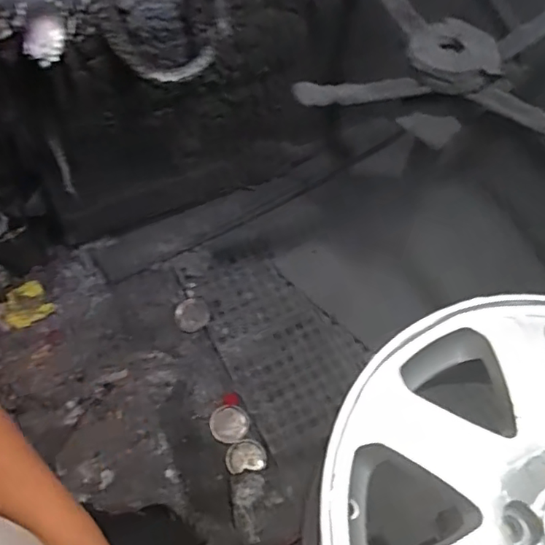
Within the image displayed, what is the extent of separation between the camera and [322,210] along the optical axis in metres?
1.733

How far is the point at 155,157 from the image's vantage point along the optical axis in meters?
1.439

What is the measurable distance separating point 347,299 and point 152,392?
0.677 m

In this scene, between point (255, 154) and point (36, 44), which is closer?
point (36, 44)

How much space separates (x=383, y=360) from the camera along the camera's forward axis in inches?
19.23

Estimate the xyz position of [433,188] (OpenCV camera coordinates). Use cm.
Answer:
(48.1, -25.1, 166.2)

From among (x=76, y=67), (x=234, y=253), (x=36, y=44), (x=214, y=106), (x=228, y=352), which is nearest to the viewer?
(x=36, y=44)

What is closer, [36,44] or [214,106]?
[36,44]

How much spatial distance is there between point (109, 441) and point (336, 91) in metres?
1.020

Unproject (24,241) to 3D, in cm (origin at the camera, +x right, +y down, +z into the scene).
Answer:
(-70.1, -8.8, 152.9)

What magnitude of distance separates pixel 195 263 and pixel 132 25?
763 mm

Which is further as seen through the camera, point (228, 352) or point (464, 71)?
point (228, 352)

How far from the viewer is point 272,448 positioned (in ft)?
4.608

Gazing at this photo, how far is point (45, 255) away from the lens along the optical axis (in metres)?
1.597

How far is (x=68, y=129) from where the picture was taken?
121.8cm

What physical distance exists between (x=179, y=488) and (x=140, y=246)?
2.282 feet

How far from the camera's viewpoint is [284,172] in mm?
1815

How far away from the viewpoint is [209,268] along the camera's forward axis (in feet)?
5.447

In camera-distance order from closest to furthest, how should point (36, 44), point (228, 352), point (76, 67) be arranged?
1. point (36, 44)
2. point (76, 67)
3. point (228, 352)

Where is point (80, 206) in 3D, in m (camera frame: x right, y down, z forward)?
(-0.533, -0.183, 1.505)

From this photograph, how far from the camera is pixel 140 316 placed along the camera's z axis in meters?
1.576

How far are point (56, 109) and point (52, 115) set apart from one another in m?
0.028

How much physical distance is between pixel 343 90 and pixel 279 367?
812 millimetres
